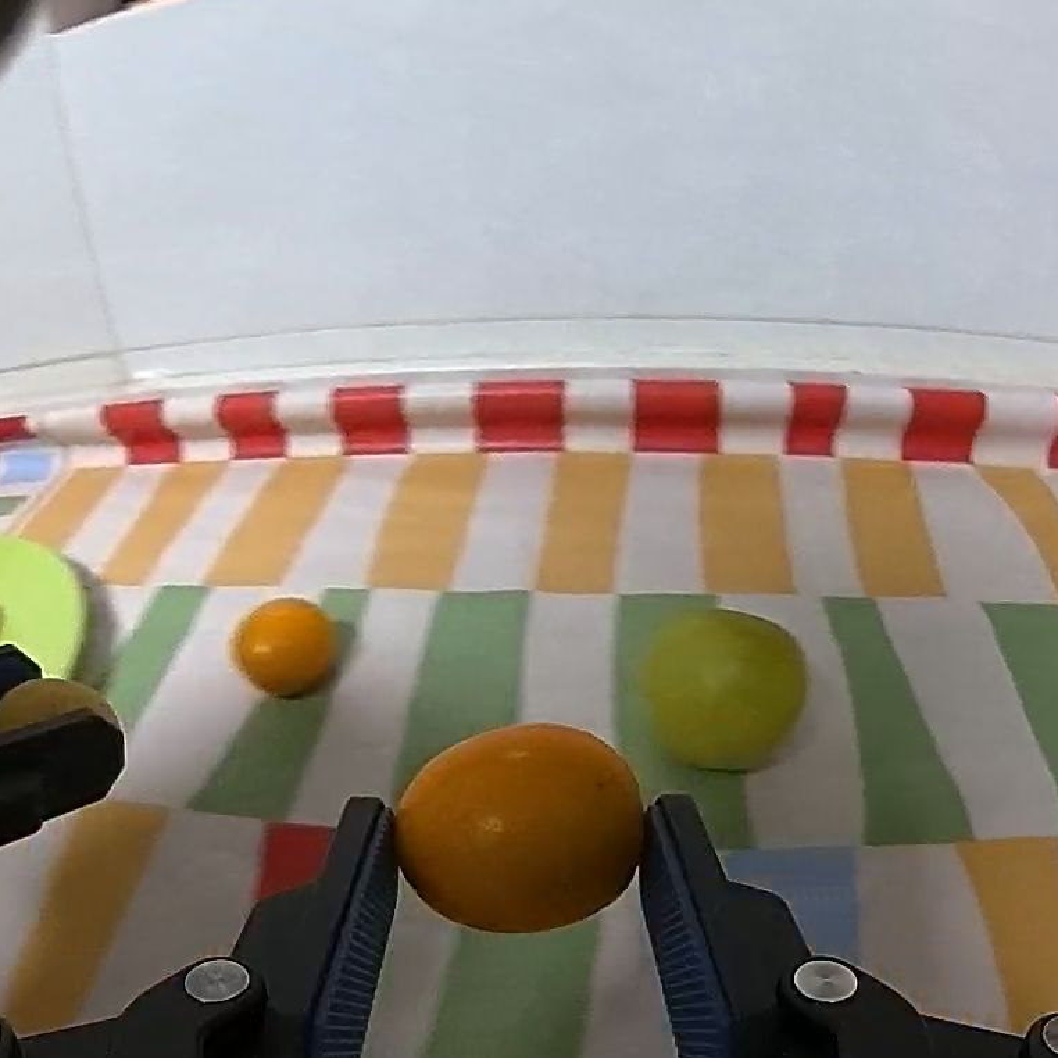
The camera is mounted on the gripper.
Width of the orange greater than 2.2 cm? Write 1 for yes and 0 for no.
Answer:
1
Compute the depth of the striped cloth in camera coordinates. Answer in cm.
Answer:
around 25.6 cm
